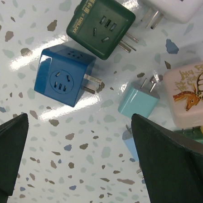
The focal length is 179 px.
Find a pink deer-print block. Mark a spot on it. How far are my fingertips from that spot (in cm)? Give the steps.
Where the fingertips would meet: pixel (79, 118), depth: about 14.9 cm
Pink deer-print block: pixel (195, 92), depth: about 17.8 cm
Forward = object depth - fingertip depth = 17.8 - 14.9 = 2.9 cm
Right of the fingertips: about 11.6 cm
Down from the fingertips: about -2.2 cm
Total distance = sqrt(forward^2 + right^2 + down^2) = sqrt(2.9^2 + 11.6^2 + (-2.2)^2) = 12.2 cm
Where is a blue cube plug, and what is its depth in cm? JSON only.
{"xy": [64, 76], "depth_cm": 21.5}
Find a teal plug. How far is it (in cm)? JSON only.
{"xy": [138, 99], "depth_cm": 23.5}
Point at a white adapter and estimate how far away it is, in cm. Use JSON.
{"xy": [177, 2], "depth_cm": 15.9}
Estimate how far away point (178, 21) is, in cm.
17.0
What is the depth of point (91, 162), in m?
0.333
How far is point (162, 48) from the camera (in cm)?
22.9
